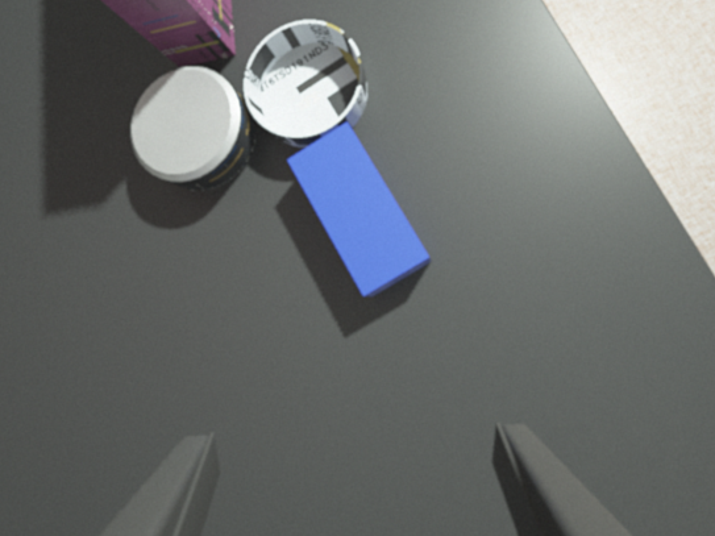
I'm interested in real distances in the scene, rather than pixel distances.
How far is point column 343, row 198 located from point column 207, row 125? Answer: 11.0cm
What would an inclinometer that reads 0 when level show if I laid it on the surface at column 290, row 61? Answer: 1 degree
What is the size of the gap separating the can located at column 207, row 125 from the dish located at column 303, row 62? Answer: 0.5cm
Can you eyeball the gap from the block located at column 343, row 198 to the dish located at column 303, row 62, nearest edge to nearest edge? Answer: 0.4cm
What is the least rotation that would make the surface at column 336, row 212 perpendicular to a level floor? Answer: 90 degrees
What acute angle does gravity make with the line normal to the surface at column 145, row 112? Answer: 0 degrees
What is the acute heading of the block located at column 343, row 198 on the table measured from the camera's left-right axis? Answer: 60 degrees
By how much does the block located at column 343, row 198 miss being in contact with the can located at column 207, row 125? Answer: 4.1cm
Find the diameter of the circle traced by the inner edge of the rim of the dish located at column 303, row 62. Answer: 8.2cm
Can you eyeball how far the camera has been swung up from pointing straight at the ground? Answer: 13 degrees
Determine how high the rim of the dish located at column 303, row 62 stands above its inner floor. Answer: 2.4cm
